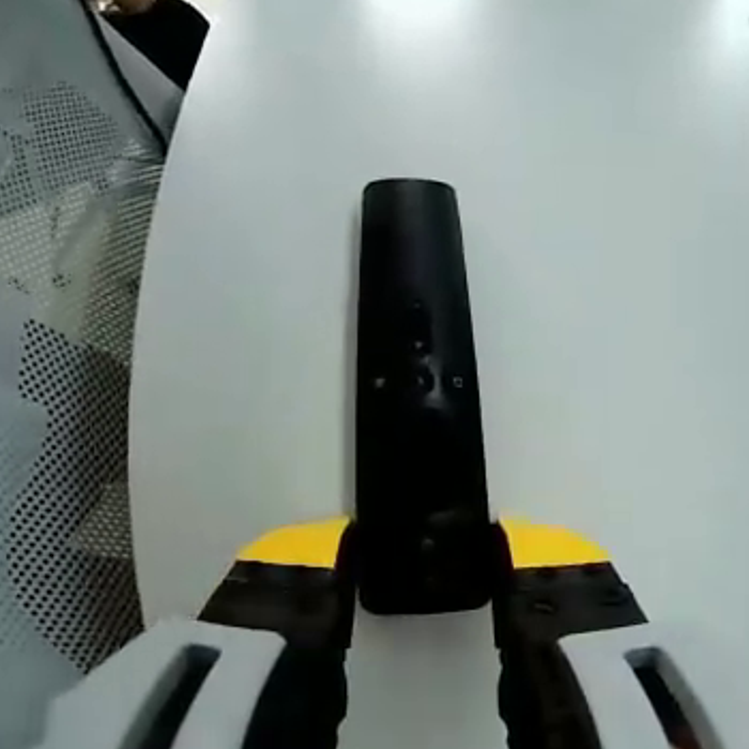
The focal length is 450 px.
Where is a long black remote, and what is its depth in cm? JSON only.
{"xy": [424, 538], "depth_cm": 10.9}
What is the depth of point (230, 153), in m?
0.204
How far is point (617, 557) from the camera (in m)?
0.114
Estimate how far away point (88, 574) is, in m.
0.115
